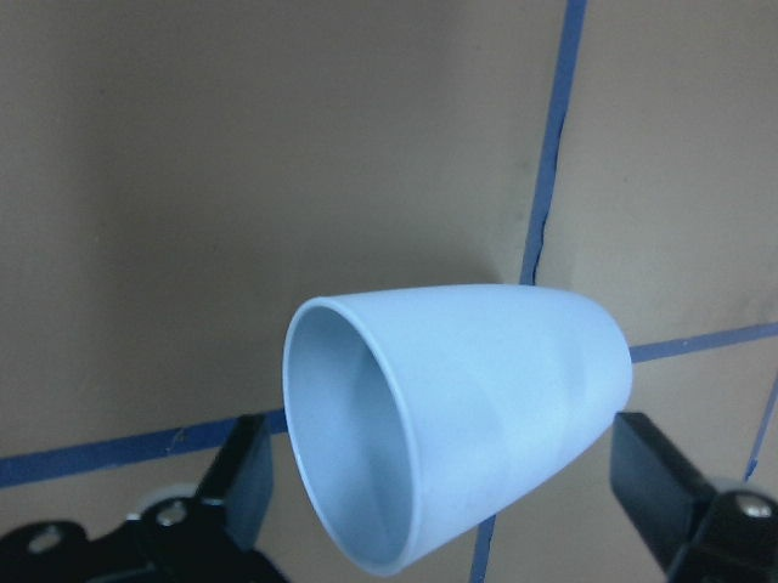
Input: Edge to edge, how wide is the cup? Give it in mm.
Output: 70 mm
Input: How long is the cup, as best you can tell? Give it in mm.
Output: 115 mm
